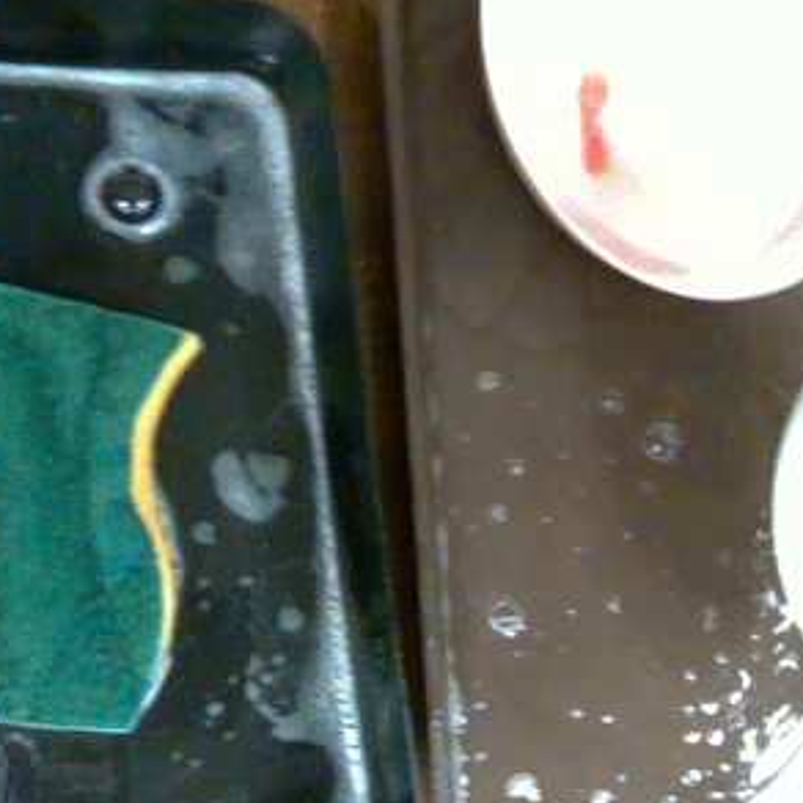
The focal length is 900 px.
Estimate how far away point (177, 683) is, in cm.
26.8
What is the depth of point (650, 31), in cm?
36.0
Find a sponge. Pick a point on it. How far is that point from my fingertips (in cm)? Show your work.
Where the fingertips would meet: at (445, 744), depth ≈ 9.5 cm
Sponge: at (39, 493), depth ≈ 26.2 cm
Ahead = object depth - fingertip depth = 26.2 - 9.5 = 16.7 cm
Right of the fingertips ≈ -12.1 cm
Down from the fingertips ≈ -1.5 cm
Straight-line distance = √(ahead² + right² + down²) = √(16.7² + (-12.1)² + (-1.5)²) = 20.7 cm
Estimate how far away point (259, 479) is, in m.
0.285
